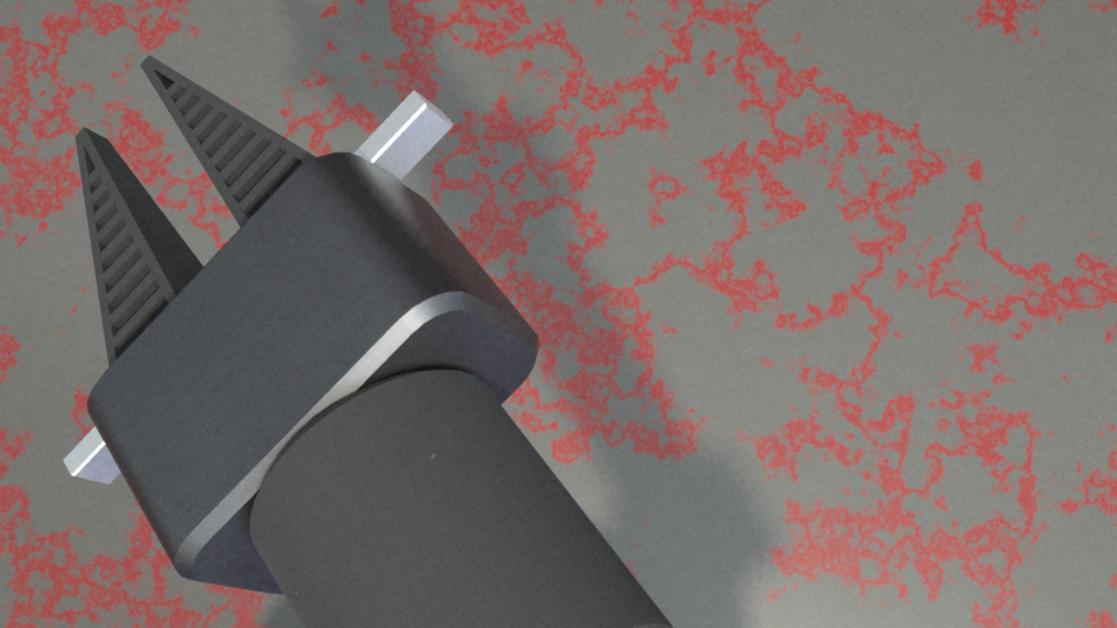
Q: What is the Euclidean distance between pixel column 1076, row 30 and pixel column 429, row 145? (in m) Format: JSON
A: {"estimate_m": 1.42}
Q: Could you estimate how far pixel column 75, row 424 is from the camera? (in m) Format: JSON
A: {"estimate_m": 1.50}
Q: At what distance from the camera does pixel column 723, row 281 appear? (in m) Format: JSON
A: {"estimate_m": 1.52}
Q: I want to know how far pixel column 1076, row 30 is from the camera. (in m) Format: JSON
A: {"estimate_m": 1.58}
Q: Depth of pixel column 70, row 27 from the viewer? (in m) Format: JSON
A: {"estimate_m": 1.58}
Q: Tell me how far into the scene pixel column 288, row 365 sits, measured from the camera. (in m) Format: JSON
A: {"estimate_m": 0.29}
Q: i need the depth for pixel column 521, row 121
(in m) Format: JSON
A: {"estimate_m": 1.56}
Q: Please compute the straight-line distance between pixel column 521, row 121 and pixel column 75, row 424. (in m) Format: JSON
A: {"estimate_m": 0.58}
